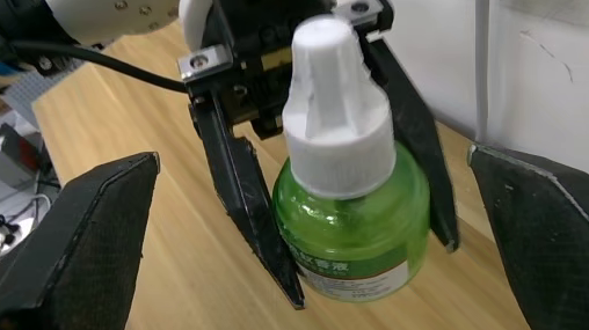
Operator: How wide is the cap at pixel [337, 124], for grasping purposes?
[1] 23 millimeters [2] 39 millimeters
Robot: [1] 23 millimeters
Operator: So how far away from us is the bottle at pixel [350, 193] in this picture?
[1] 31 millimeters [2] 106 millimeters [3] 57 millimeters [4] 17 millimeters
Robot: [2] 106 millimeters
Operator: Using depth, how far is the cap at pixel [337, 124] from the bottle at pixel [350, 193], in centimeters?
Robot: 1.9 centimeters.
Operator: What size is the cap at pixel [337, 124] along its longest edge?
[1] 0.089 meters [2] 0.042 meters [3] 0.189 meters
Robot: [2] 0.042 meters
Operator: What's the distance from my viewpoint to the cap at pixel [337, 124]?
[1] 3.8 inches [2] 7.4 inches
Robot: [1] 3.8 inches
